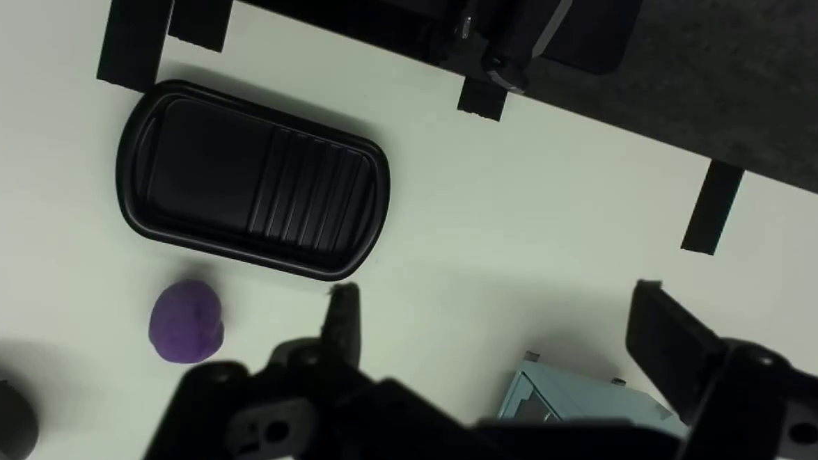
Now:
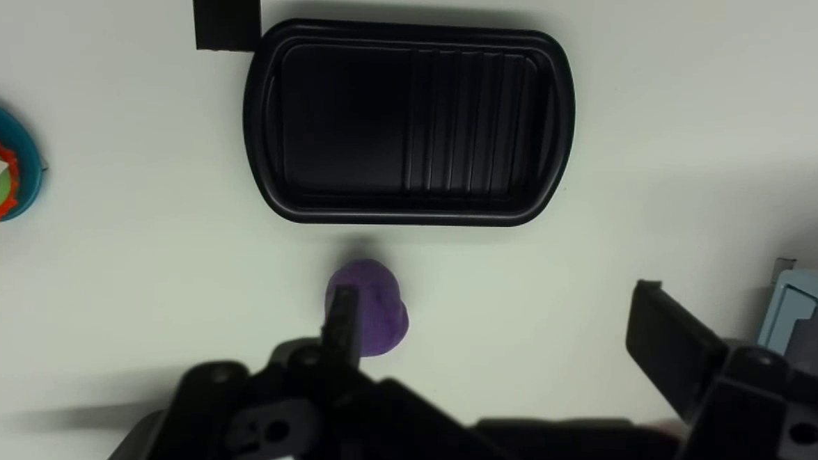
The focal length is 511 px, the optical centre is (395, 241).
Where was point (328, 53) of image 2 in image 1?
[206, 111]
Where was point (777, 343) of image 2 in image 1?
[510, 414]
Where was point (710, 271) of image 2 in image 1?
[477, 351]
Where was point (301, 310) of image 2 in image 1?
[133, 313]
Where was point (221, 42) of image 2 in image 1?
[119, 77]
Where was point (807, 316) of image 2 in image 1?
[527, 397]
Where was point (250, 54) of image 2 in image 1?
[140, 95]
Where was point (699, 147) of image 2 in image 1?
[481, 254]
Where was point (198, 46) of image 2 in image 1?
[98, 75]
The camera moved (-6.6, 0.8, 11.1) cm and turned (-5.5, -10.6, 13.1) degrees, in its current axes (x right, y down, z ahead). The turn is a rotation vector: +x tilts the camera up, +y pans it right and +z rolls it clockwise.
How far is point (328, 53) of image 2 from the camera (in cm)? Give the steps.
Same point in image 1: (206, 111)
Lens distortion: small
Without the rotation = (206, 111) rotated by (5.5, 10.6, -13.1) degrees = (275, 101)
Disparity in x = 275 - 328 = -53 px
Pixels from centre = 275 - 395 = -120 px
Depth = (focal length · move right - pixels from centre · move ahead) / disparity = (511 · (-6.6) - (-120) · 11.1) / (-53) = (-3372.6 - (-1332)) / (-53) = -2040.6 / (-53) = 38.5 cm
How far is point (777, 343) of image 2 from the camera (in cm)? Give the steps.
Same point in image 1: (510, 414)
Lens distortion: small
Without the rotation = (510, 414) rotated by (5.5, 10.6, -13.1) degrees = (643, 328)
Disparity in x = 643 - 777 = -134 px
Pixels from centre = 643 - 395 = 248 px
Depth = (focal length · move right - pixels from centre · move ahead) / disparity = (511 · (-6.6) - 248 · 11.1) / (-134) = (-3372.6 - 2752.8) / (-134) = -6125.4 / (-134) = 45.7 cm
